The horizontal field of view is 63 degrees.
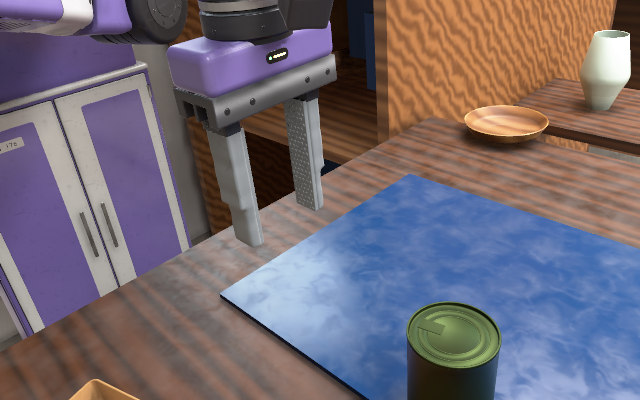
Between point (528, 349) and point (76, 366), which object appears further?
point (76, 366)

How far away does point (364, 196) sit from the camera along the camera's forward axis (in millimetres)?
1007

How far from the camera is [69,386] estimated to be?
66.0 centimetres

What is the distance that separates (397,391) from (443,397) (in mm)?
125

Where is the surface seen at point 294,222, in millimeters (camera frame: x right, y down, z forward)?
(-46, 41, 948)

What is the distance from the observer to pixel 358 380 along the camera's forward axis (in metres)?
0.618

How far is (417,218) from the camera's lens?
90.8 cm

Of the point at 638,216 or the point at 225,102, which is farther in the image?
the point at 638,216

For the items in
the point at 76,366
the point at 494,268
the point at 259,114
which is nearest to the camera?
the point at 76,366

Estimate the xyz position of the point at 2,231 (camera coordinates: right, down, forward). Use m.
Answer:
(-0.728, 0.072, 1.201)

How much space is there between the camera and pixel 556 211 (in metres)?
0.906

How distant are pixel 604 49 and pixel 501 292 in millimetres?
1095

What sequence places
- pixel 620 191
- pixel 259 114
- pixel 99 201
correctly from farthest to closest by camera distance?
1. pixel 259 114
2. pixel 99 201
3. pixel 620 191

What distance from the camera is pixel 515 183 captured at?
100.1cm

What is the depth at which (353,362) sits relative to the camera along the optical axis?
64.2cm

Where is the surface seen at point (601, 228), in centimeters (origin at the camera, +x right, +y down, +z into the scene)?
(45.8, 4.6, 85.2)

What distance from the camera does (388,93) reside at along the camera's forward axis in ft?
3.954

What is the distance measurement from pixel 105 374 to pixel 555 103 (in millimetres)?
1528

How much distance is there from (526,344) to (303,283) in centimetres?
31.5

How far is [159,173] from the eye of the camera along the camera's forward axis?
4.748 ft

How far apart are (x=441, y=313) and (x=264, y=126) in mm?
1199

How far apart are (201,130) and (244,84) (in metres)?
1.698

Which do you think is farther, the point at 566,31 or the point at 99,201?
the point at 566,31
